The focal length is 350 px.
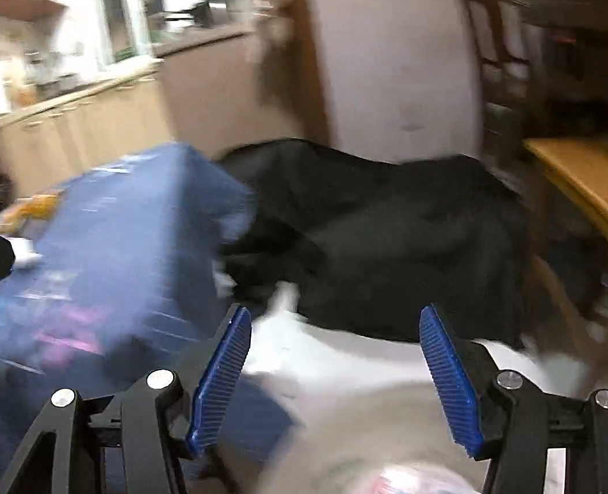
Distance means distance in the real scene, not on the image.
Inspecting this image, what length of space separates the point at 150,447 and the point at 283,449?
10.87 inches

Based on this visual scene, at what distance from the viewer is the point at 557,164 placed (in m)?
0.431

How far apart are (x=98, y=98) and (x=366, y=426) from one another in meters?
2.950

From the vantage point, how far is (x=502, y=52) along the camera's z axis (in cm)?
113.6

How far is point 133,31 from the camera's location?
252.2 cm

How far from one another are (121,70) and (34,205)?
9.523 ft

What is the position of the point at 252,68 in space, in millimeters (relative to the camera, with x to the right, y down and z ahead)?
(-215, -696, 1265)

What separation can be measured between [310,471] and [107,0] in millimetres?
3623

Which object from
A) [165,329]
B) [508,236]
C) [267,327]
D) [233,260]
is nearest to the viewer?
[165,329]

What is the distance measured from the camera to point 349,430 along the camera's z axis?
35.9 centimetres

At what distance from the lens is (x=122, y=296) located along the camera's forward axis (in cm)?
25.4

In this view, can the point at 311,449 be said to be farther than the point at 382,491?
No

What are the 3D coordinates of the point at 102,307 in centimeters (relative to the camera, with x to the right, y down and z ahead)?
(-15.9, 5.0, 24.4)

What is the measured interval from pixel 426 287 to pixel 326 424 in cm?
49.0

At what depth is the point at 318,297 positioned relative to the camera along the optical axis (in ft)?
2.720

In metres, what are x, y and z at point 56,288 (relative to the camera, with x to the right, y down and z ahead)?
(-0.238, 0.044, 0.278)

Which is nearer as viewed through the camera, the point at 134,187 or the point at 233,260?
the point at 134,187

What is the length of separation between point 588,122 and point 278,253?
1.238m

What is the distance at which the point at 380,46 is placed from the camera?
1082 millimetres

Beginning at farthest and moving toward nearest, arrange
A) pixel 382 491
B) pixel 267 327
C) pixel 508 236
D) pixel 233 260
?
pixel 233 260 → pixel 267 327 → pixel 508 236 → pixel 382 491

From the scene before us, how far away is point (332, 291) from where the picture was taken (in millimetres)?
802

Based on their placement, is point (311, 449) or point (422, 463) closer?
point (311, 449)

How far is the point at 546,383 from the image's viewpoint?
1.896 ft
